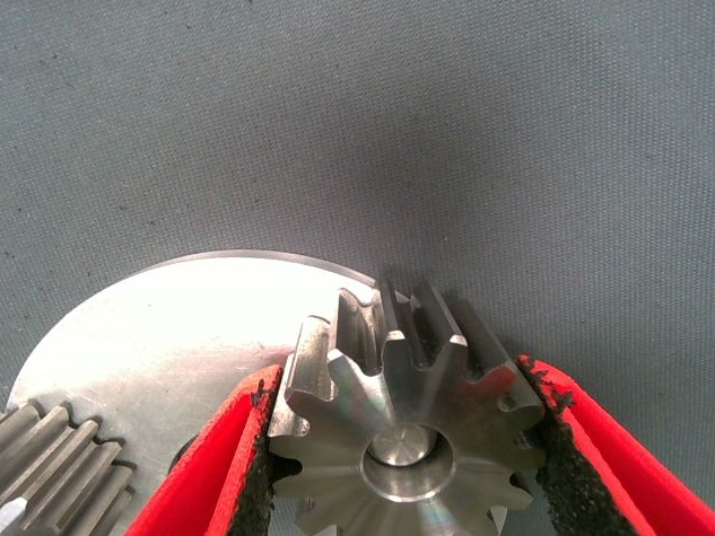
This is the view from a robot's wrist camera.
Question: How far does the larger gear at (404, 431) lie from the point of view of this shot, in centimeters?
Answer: 7.8 centimeters

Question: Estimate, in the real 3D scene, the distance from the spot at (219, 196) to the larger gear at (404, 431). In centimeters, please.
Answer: 6.4 centimeters

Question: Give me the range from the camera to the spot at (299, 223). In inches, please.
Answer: 3.9 inches

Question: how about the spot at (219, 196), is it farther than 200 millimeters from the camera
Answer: No

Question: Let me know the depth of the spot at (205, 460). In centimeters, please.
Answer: 6.8 centimeters

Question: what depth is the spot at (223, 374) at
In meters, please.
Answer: 0.104 meters

